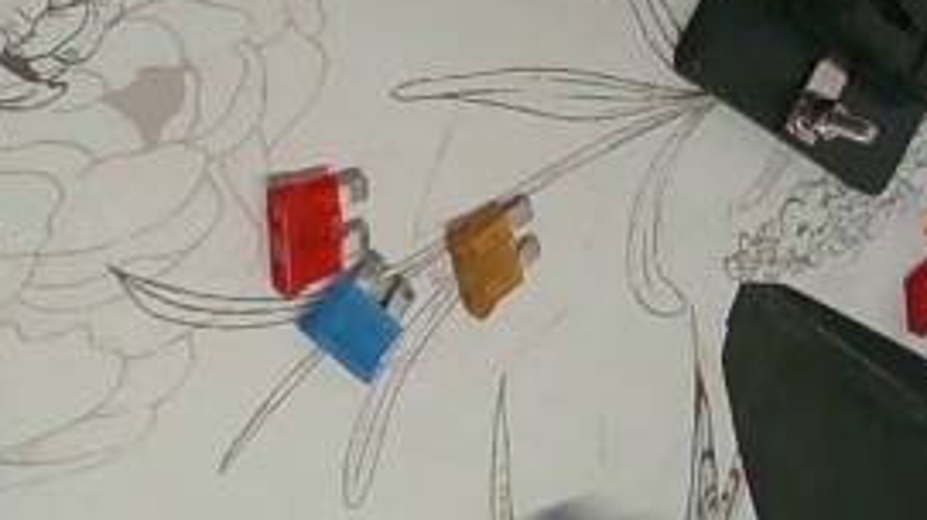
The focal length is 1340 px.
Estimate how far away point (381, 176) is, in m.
0.23
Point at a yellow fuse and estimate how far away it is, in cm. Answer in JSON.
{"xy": [490, 251], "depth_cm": 25.1}
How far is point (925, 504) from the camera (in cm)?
9.8
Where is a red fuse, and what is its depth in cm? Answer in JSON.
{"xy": [316, 241], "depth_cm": 22.7}
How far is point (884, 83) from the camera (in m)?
0.28
